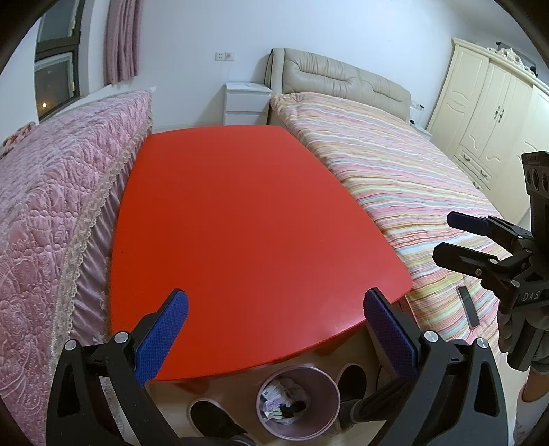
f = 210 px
The range from the camera to the spot at (184,61) is 133.5 centimeters.
Seen from the camera, of the spot at (253,111) and the spot at (349,380) the further one is the spot at (253,111).
From where the picture was taken, the spot at (211,175) is about 47.8 centimeters away.
A string stretched from the spot at (211,175) to the spot at (246,72) would measure 166.4 centimeters.
The spot at (146,275) is at a depth of 27.5 centimeters.
